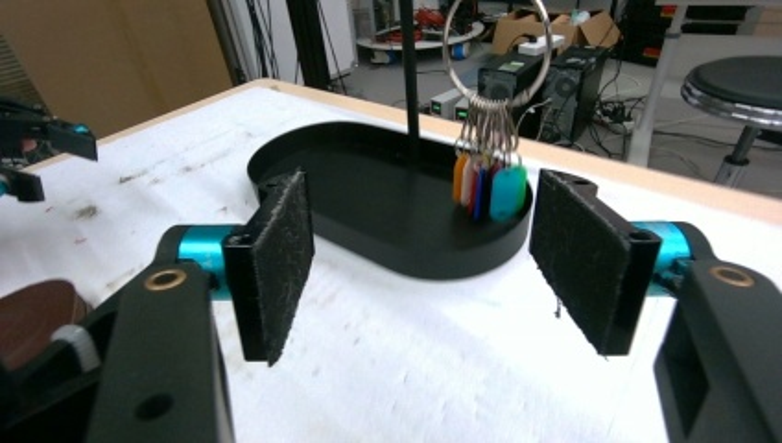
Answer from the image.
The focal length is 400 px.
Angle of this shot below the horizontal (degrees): 37
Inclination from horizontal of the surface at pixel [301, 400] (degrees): 0
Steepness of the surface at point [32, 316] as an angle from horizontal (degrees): 2
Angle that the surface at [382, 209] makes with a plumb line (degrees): 90
